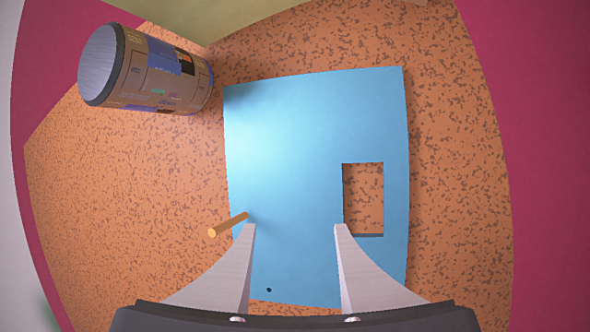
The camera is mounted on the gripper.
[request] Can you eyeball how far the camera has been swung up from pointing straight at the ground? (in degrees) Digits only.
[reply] 17
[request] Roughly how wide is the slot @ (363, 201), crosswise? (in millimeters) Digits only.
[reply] 34
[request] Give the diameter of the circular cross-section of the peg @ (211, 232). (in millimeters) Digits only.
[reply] 7
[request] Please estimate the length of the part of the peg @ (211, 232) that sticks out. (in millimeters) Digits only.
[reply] 56
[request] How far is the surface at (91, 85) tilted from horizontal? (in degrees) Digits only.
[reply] 0
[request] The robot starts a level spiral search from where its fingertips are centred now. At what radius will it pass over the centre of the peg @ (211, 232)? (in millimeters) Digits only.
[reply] 82
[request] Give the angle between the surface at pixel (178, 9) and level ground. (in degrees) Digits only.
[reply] 90
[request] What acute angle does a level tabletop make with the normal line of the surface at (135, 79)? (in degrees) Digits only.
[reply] 0
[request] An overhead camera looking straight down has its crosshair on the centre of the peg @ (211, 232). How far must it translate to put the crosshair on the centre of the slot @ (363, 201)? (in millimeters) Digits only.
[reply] 108
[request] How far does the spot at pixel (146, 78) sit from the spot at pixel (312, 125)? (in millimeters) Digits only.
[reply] 137
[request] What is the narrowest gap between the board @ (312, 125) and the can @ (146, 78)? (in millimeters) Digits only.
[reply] 15
